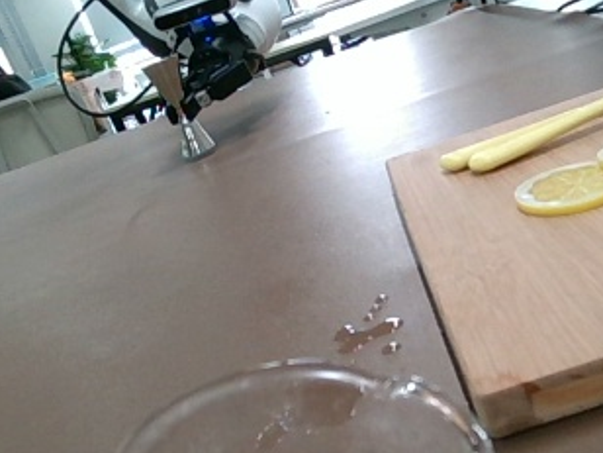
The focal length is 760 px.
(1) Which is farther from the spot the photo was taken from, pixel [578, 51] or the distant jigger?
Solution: The distant jigger is farther.
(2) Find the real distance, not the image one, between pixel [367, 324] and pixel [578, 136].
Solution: It's about 7.3 inches.
